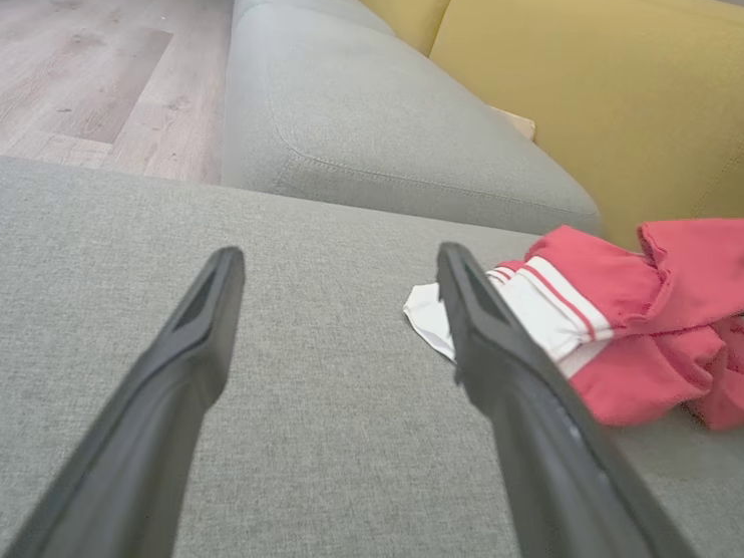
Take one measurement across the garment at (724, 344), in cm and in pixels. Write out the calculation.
Physical size ~ 13.5 cm
Opposite edges: (721, 428), (730, 220)
Size in the image = sqrt((730 - 721)**2 + (428 - 220)**2) = 208 px
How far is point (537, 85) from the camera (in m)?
1.051
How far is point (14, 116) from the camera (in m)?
1.144
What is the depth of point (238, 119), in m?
0.826
